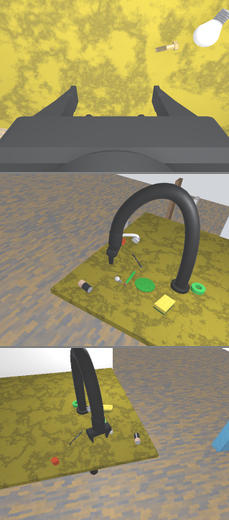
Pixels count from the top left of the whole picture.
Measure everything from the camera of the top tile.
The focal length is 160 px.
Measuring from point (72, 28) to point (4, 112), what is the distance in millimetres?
167

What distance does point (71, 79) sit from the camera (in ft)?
0.669

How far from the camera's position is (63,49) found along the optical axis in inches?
7.23

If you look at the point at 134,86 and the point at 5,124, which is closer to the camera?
the point at 134,86

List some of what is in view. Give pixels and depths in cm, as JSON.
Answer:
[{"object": "bolt", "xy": [168, 47], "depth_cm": 17.4}, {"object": "bulb", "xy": [210, 29], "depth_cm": 15.2}]

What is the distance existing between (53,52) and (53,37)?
0.019m

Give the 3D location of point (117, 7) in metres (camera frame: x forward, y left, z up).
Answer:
(0.162, -0.003, 0.082)

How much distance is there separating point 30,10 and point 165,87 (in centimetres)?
18.2

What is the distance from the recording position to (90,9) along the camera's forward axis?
16.3 centimetres

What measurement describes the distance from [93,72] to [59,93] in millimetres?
58

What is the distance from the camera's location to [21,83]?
20.7cm

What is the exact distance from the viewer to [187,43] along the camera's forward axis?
7.07 inches

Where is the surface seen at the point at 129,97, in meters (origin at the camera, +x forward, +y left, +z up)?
(0.217, -0.021, -0.016)

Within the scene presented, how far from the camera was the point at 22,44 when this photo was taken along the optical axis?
18.2 centimetres

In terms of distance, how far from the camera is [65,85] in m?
0.208

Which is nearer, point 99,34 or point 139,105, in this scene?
point 99,34

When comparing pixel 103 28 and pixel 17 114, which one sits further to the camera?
pixel 17 114

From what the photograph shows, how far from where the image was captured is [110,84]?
207mm
